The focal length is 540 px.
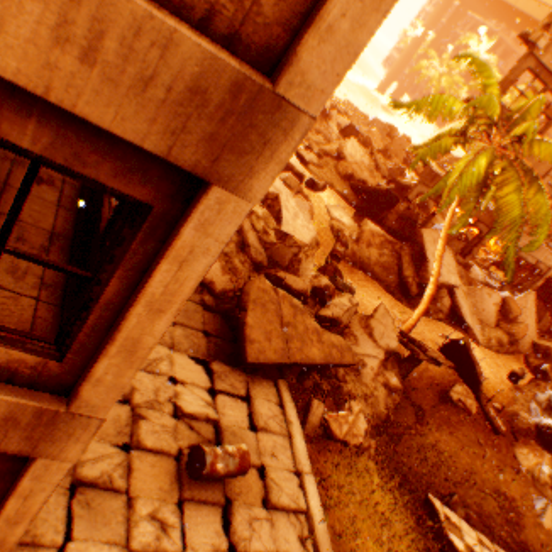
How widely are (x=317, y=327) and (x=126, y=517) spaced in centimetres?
674

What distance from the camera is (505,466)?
54.4ft

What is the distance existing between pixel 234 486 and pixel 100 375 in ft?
19.1

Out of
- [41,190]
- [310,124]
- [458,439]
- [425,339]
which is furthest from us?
[425,339]

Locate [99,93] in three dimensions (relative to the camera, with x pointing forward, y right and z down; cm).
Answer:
(299, -90, -93)

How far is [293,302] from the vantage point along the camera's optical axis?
13065mm

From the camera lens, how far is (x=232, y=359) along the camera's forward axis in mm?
12070

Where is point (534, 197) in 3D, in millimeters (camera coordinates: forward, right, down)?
(16319, 8045, -2396)

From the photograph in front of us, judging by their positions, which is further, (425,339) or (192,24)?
(425,339)

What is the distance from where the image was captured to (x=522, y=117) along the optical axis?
54.7 feet

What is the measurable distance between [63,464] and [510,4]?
224 ft

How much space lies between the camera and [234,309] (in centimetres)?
1320

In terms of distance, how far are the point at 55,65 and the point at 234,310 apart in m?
10.5

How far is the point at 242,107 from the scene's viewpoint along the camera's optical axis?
10.3ft

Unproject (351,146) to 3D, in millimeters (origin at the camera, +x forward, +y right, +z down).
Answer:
(28130, 4000, -6553)

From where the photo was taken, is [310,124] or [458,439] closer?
[310,124]

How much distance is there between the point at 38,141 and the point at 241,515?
286 inches

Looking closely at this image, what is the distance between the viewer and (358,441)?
12071mm

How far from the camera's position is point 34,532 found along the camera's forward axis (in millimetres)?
6959

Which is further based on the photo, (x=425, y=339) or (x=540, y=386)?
(x=540, y=386)

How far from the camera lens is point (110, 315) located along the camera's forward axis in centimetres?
408

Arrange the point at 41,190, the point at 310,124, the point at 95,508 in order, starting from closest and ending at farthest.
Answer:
the point at 310,124 → the point at 41,190 → the point at 95,508

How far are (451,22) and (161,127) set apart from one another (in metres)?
85.7
